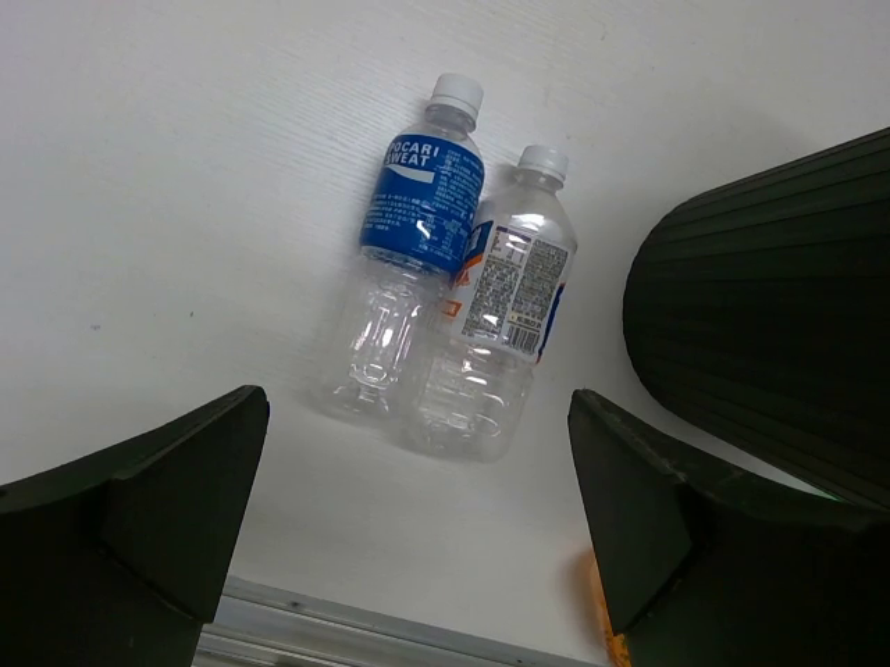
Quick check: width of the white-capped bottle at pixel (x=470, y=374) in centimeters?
6.4

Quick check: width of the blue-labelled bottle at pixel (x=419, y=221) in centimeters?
6.0

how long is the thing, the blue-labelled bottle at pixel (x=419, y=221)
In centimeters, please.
22.2

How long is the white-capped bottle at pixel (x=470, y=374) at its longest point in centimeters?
21.5

